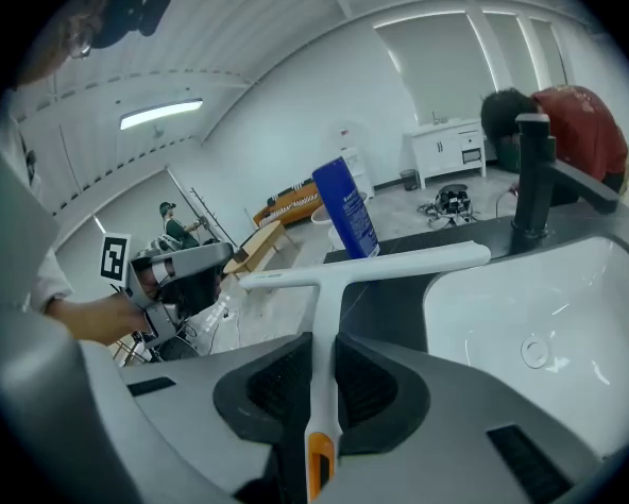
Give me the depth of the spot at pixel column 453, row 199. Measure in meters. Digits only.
1.25
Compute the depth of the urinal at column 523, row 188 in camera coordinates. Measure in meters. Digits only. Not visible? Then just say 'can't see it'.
can't see it
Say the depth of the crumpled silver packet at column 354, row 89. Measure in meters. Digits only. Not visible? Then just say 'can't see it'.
can't see it
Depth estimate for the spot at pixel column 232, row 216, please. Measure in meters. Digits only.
3.78
